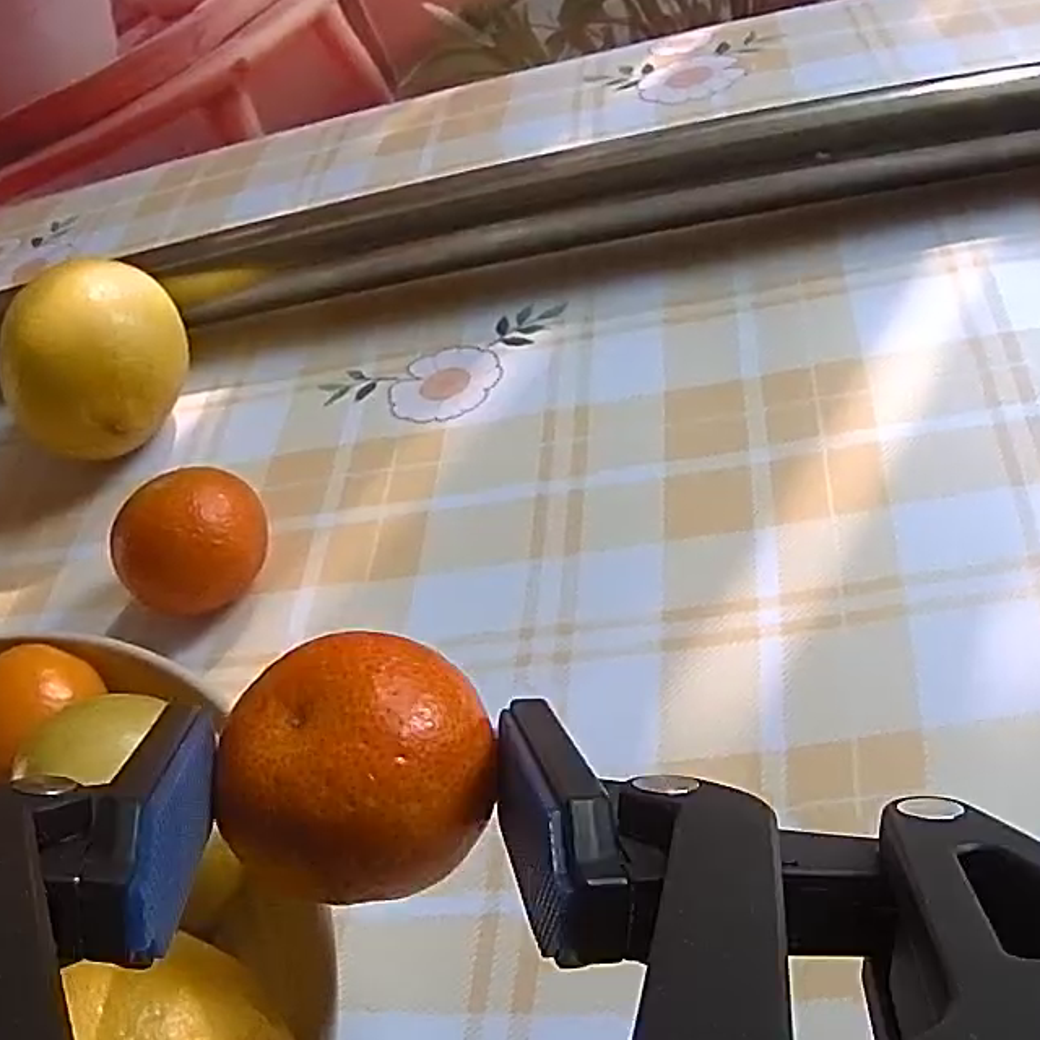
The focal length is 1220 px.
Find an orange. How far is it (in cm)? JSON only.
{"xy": [351, 767], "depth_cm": 12.4}
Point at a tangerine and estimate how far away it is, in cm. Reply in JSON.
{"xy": [18, 686], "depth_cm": 23.8}
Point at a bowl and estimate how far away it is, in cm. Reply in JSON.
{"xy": [290, 943], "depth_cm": 18.6}
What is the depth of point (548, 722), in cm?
12.6
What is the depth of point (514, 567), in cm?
26.5
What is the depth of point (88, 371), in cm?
32.3
